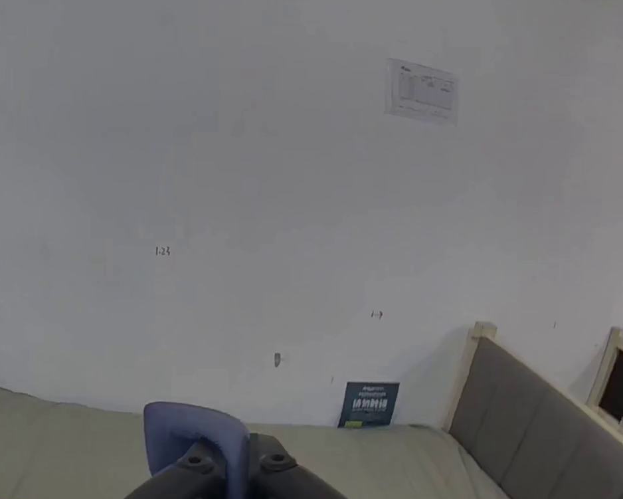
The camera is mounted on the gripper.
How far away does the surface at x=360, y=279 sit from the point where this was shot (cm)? 104.6
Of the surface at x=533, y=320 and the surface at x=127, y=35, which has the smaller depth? surface at x=127, y=35
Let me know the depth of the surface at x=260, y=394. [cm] 103.9
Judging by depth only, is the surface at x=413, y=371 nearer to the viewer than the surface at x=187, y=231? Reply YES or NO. NO.
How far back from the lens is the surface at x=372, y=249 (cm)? 104.0
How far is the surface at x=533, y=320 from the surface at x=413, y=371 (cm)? 49.0
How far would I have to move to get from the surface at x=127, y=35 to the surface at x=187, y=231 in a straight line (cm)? 57.3
